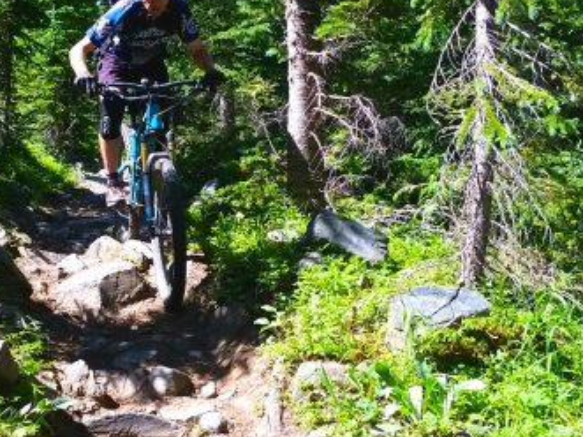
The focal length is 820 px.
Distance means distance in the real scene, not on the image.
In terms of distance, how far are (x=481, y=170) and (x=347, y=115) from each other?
13.8ft

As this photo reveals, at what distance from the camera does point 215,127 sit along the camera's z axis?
1813 centimetres

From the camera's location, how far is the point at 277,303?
7.05 meters

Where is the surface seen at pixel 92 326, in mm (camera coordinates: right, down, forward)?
(-1859, 1008, 7523)

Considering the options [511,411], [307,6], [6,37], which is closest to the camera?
[511,411]

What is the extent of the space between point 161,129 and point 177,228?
0.98 m

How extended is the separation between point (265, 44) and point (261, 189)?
4761 millimetres

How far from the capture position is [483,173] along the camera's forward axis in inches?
235

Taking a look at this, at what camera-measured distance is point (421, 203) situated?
7.02m

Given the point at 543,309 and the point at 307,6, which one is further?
the point at 307,6

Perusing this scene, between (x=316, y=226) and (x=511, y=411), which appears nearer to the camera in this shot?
(x=511, y=411)

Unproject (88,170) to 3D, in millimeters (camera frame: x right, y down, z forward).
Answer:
(-6606, -1579, 26164)

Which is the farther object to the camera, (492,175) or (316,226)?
(316,226)

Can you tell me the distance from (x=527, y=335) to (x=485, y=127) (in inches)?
55.7

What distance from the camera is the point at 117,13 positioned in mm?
7290

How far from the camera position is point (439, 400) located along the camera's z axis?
499cm

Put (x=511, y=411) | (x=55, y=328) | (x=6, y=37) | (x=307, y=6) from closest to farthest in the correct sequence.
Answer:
(x=511, y=411), (x=55, y=328), (x=307, y=6), (x=6, y=37)

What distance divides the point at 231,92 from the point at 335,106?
4106 mm

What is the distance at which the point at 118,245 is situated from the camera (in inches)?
347

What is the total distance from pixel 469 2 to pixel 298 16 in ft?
12.2

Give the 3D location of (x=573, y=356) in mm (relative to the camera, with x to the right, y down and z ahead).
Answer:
(1826, 899, 5515)

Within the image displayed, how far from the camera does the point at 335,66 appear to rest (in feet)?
33.9

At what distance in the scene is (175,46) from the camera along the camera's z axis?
17.3m
